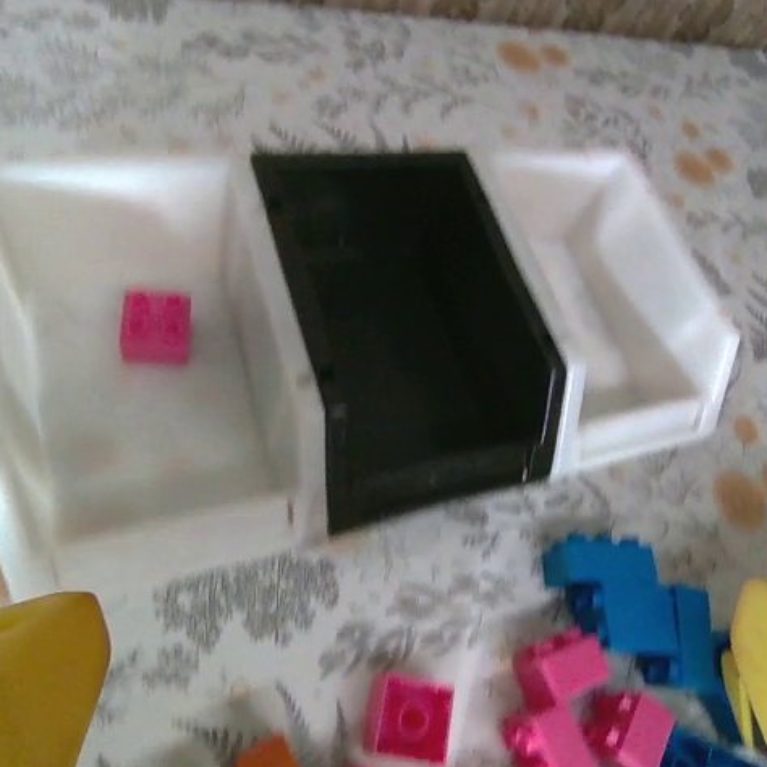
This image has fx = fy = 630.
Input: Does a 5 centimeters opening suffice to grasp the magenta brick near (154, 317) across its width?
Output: Yes.
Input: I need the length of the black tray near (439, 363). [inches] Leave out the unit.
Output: 7.0
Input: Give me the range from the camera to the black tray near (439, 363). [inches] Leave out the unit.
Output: 14.6
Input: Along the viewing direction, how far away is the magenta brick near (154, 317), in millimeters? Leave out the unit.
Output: 309
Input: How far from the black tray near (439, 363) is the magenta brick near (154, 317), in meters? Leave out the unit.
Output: 0.157
